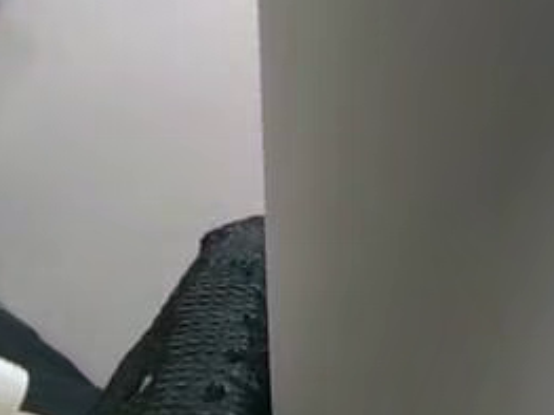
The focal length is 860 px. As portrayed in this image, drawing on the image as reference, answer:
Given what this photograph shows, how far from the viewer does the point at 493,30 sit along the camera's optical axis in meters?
0.05

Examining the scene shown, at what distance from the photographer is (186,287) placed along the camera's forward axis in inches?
3.15

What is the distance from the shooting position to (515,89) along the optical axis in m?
0.05

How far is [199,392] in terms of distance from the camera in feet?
0.21

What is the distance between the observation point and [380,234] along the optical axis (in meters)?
0.06

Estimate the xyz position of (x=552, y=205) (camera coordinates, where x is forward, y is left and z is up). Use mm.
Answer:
(53, -18, 0)

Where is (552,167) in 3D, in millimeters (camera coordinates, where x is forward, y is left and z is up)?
(52, -17, 3)

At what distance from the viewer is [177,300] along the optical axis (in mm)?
78

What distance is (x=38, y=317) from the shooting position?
3.143 feet

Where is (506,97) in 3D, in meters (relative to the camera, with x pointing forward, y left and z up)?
(0.051, -0.014, 0.007)

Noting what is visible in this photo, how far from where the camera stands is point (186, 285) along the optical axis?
0.08 meters

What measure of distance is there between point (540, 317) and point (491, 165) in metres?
0.01

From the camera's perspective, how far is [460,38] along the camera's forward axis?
5.0cm
